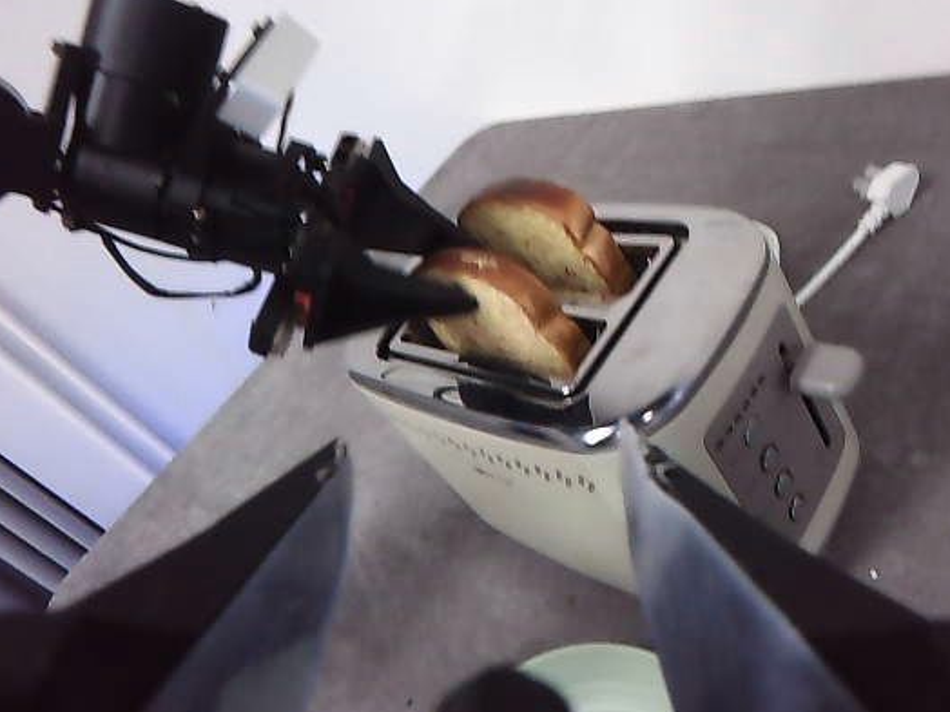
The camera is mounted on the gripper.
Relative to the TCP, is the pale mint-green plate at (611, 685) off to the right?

yes

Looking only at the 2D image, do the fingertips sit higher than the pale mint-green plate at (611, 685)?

yes

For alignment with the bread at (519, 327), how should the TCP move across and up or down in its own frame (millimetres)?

13 mm to the right, 79 mm down

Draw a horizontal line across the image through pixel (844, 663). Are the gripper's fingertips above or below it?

above

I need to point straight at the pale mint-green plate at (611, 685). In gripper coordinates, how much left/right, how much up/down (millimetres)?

65 mm to the right, 286 mm down

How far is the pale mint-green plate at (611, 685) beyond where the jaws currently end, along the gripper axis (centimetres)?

roughly 23.7 cm

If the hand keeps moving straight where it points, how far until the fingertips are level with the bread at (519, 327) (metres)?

roughly 0.253 m

